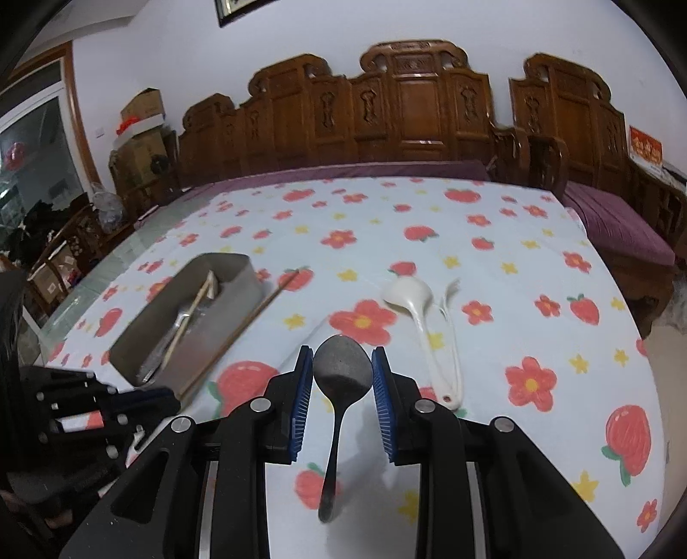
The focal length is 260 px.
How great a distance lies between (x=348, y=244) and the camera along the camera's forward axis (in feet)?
1.302

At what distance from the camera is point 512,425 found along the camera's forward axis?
0.062 m

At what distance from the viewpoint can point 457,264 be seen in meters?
0.321

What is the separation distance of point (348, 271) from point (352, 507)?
27.2 cm

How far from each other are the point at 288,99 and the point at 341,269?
134.4 cm

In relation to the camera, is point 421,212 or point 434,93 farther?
point 434,93

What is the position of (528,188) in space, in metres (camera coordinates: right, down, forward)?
(0.506, -0.276, 0.547)

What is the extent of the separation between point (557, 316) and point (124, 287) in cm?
76.6

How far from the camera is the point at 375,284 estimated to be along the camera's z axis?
0.318m

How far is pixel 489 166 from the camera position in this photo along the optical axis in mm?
868

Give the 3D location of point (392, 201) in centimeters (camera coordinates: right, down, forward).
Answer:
(10.0, -17.4, 49.9)

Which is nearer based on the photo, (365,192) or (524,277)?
(524,277)

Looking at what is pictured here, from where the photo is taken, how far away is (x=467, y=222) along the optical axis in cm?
39.8

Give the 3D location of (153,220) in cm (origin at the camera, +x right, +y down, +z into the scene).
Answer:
(-74.7, -27.3, 82.4)

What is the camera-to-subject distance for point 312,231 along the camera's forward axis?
45.3 centimetres

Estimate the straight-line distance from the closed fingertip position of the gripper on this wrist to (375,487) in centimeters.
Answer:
10.8

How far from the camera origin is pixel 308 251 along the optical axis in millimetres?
401

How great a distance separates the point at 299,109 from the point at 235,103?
52.9 cm

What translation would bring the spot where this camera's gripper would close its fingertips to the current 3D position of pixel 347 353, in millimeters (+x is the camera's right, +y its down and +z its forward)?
(1, -9, -15)

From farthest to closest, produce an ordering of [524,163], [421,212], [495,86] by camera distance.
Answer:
[495,86] → [524,163] → [421,212]

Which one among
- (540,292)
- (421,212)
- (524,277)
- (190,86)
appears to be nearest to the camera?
(540,292)

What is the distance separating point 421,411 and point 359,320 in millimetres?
203

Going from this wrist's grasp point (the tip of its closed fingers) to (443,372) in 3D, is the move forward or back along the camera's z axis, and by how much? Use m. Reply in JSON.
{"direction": "forward", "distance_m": 0.082}

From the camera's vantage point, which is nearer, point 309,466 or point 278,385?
point 278,385

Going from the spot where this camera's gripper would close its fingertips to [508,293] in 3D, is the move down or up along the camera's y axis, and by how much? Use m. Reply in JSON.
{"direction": "up", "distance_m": 0.032}

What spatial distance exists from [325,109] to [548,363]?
1.411m

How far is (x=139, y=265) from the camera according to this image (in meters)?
0.517
